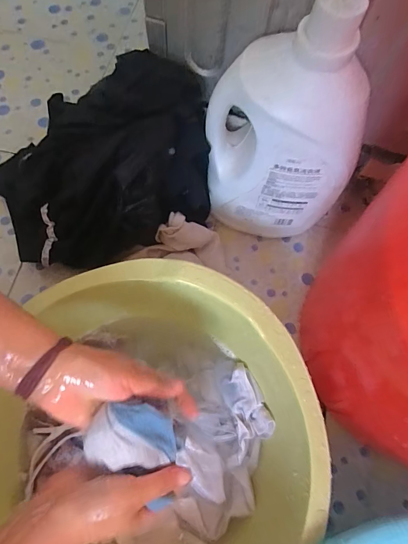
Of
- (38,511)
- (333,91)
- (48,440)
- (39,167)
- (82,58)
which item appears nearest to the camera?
(38,511)

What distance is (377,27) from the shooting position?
1.293ft

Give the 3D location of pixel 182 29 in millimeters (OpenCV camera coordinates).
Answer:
(-30, -322, 458)

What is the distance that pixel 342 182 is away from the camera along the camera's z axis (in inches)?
18.00

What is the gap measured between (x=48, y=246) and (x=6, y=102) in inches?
15.81

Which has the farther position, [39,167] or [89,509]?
[39,167]

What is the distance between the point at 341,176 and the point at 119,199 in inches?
11.55

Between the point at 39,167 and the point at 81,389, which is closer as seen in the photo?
the point at 81,389

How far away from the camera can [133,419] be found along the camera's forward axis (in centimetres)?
26.7

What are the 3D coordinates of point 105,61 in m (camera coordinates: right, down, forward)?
(-0.211, -0.447, 0.722)

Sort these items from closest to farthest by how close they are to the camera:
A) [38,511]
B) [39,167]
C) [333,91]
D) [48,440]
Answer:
[38,511]
[333,91]
[48,440]
[39,167]

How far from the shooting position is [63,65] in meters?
0.716

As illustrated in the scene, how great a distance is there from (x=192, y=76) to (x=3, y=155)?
0.400 meters

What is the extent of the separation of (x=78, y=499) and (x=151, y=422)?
79 mm

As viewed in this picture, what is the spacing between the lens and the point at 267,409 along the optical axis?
42.4 cm

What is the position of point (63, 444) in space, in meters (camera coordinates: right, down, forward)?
(-0.171, 0.209, 0.394)

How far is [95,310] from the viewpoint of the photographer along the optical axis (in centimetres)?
42.2

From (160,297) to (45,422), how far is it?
21.4 centimetres

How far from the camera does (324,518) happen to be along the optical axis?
31.1 centimetres

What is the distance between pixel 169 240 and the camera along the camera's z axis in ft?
1.748

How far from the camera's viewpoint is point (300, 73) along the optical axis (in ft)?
1.106

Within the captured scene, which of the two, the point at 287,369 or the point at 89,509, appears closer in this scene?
the point at 89,509

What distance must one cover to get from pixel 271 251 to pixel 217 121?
23.6cm
